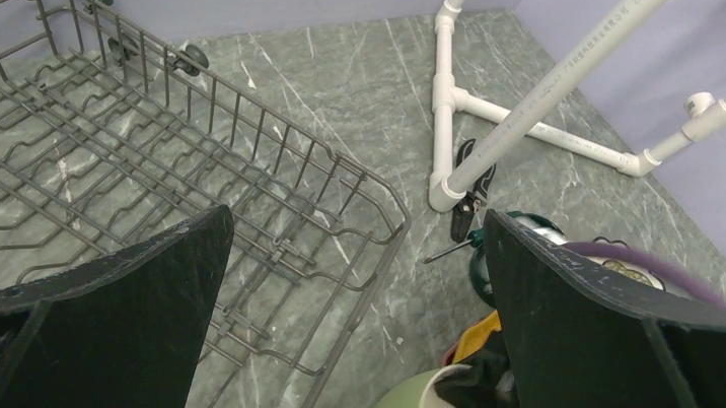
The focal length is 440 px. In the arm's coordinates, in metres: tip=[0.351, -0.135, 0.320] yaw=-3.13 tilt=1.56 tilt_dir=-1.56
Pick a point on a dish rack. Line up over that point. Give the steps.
Dish rack: at (250, 154)
Spot straight below the gripper: (250, 393)
Gap right in the picture ≈ -0.046 m
Gap up in the picture ≈ 0.244 m
Picture right, in the arm's axes = (cos(yaw), sin(yaw)) = (cos(-3.13), sin(-3.13)) = (-1.000, -0.012)
Picture up, in the arm's axes = (-sin(yaw), cos(yaw)) = (0.012, -1.000)
Move = gap right × picture right + gap up × picture up = -0.046 × (-1.000, -0.012) + 0.244 × (0.012, -1.000) = (0.049, -0.243) m
Target = tip + move = (0.351, -0.135) + (0.049, -0.243) = (0.400, -0.378) m
Distance to move = √(0.049² + (-0.243)²) = 0.248 m
Lined up to begin with (within 0.02 m)? 0.248 ≥ 0.02, so no
